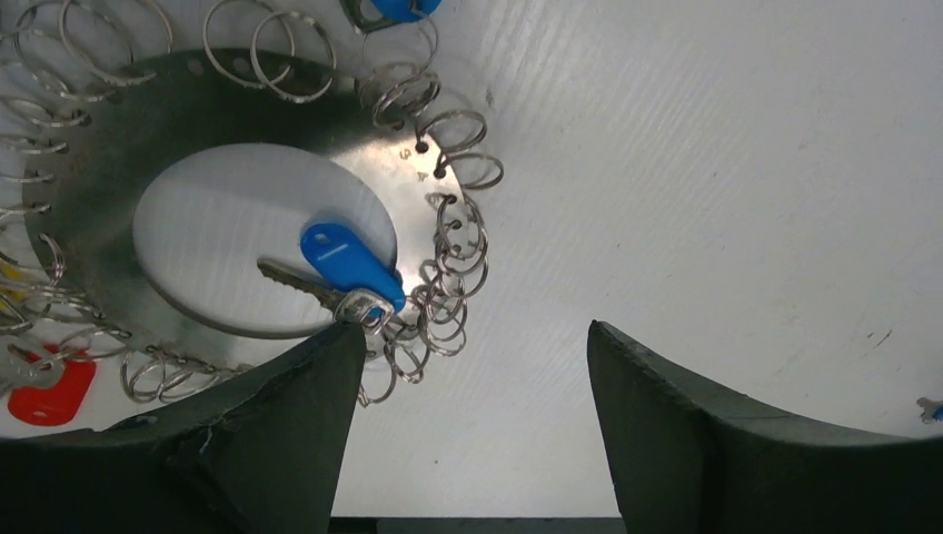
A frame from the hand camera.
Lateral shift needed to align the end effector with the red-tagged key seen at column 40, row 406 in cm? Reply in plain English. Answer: Should be 17.7 cm left.
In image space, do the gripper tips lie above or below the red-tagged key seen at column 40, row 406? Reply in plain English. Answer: In the picture, the gripper tips are above the red-tagged key seen at column 40, row 406.
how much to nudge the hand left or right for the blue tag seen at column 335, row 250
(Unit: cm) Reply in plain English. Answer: My estimate is 5.1 cm left.
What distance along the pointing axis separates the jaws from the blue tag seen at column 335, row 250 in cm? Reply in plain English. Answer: The blue tag seen at column 335, row 250 is 3.7 cm ahead.
